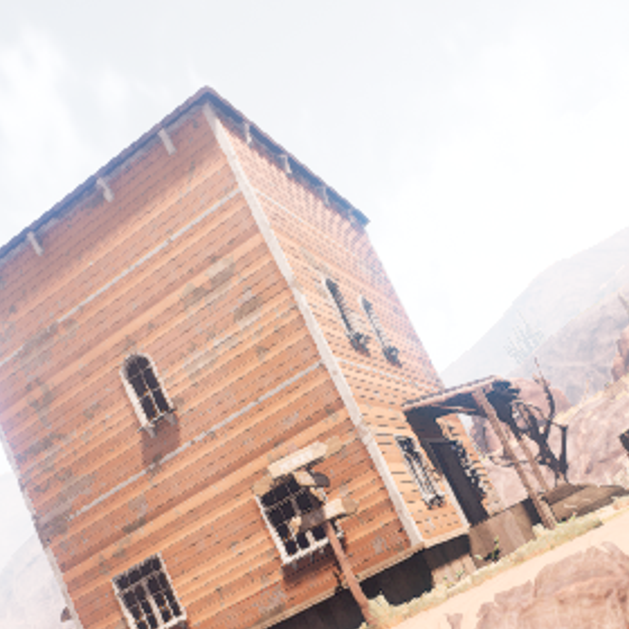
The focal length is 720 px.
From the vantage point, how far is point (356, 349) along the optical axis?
624 inches

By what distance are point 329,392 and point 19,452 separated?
7.83 metres

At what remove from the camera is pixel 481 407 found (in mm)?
15462

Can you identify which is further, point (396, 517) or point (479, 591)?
point (396, 517)

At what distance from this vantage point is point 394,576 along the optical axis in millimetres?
12862

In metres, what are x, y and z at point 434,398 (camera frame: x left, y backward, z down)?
(-2.74, -16.14, 1.95)

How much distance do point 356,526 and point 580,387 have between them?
5705 centimetres

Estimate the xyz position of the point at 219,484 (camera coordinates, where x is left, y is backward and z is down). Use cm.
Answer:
(193, -1478, 353)

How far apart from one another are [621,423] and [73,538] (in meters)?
24.0

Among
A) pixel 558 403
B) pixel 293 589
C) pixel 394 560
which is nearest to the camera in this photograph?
pixel 394 560

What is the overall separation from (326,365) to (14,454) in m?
8.01

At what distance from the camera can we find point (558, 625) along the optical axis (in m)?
6.13

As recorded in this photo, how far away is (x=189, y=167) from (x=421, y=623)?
11418 millimetres

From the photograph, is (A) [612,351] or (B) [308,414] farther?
(A) [612,351]

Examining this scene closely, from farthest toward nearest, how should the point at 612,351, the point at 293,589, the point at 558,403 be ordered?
the point at 612,351 > the point at 558,403 > the point at 293,589

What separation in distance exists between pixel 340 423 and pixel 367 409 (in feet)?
2.38

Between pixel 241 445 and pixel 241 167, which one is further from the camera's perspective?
pixel 241 167

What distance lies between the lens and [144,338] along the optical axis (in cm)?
1623

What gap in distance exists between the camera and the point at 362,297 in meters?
18.6

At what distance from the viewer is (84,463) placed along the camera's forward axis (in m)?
16.4

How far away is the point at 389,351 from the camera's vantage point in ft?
59.2

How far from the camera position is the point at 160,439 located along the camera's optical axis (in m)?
15.6

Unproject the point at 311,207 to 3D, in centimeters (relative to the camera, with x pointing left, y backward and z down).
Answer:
(-3, -1917, -250)
